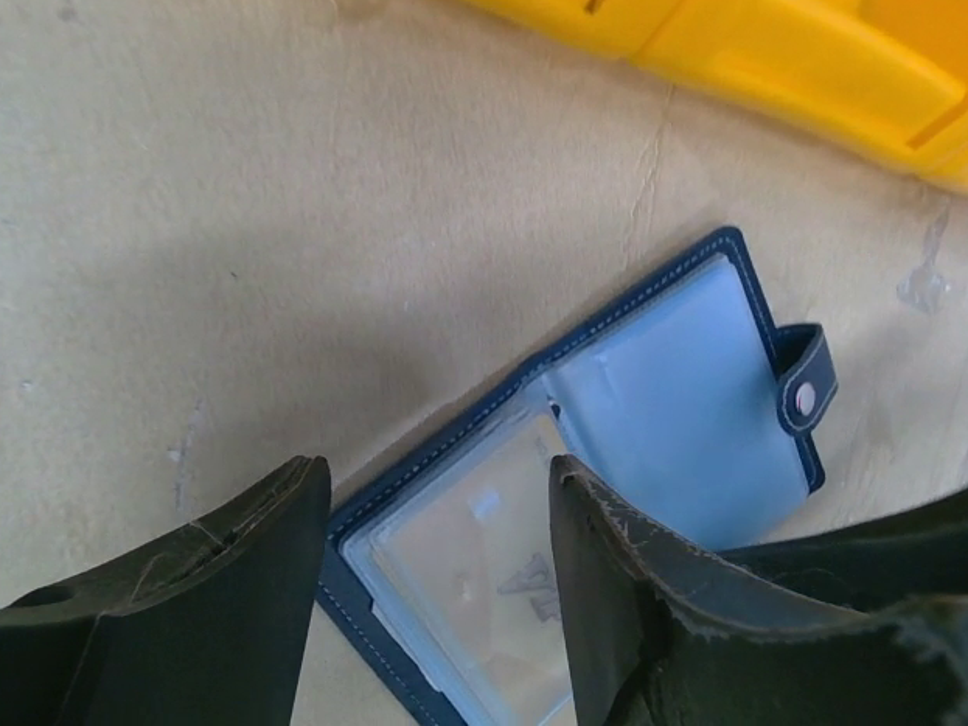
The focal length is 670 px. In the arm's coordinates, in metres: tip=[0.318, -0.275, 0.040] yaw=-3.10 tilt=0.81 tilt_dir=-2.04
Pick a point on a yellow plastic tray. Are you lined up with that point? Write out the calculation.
Yellow plastic tray: pixel (953, 73)
Spot straight below the gripper: (391, 441)
Error right in the image ≈ 0.152 m
Error up in the image ≈ 0.100 m
Image right, in the arm's axes = (cos(yaw), sin(yaw)) = (cos(-3.10), sin(-3.10)) = (-0.999, -0.042)
Image up, in the arm's axes = (-sin(yaw), cos(yaw)) = (0.042, -0.999)
Move = error right × image right + error up × image up = 0.152 × (-0.999, -0.042) + 0.100 × (0.042, -0.999) = (-0.148, -0.106) m
Goal = tip + move = (0.318, -0.275) + (-0.148, -0.106) = (0.170, -0.381) m
Length of the move = √((-0.148)² + (-0.106)²) = 0.182 m
Lined up (within 0.02 m)? 0.182 ≥ 0.02, so no
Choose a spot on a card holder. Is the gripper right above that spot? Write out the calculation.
Card holder: pixel (678, 390)
Spot straight below the gripper: (391, 441)
Error right in the image ≈ 0.084 m
Error up in the image ≈ 0.008 m
Image right, in the arm's axes = (cos(yaw), sin(yaw)) = (cos(-3.10), sin(-3.10)) = (-0.999, -0.042)
Image up, in the arm's axes = (-sin(yaw), cos(yaw)) = (0.042, -0.999)
Move = error right × image right + error up × image up = 0.084 × (-0.999, -0.042) + 0.008 × (0.042, -0.999) = (-0.084, -0.012) m
Goal = tip + move = (0.318, -0.275) + (-0.084, -0.012) = (0.234, -0.287) m
Length of the move = √((-0.084)² + (-0.012)²) = 0.085 m
Lined up (within 0.02 m)? 0.085 ≥ 0.02, so no
